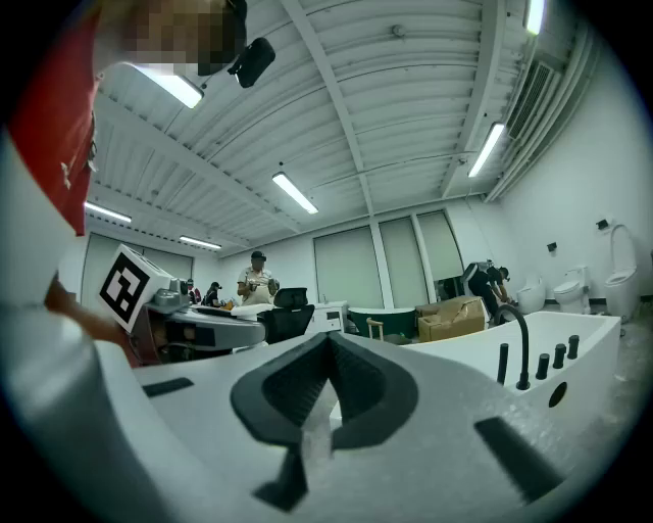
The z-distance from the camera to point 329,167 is 2.18 m.
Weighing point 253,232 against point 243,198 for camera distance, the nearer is point 243,198.
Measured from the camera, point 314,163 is 2.09 m away.
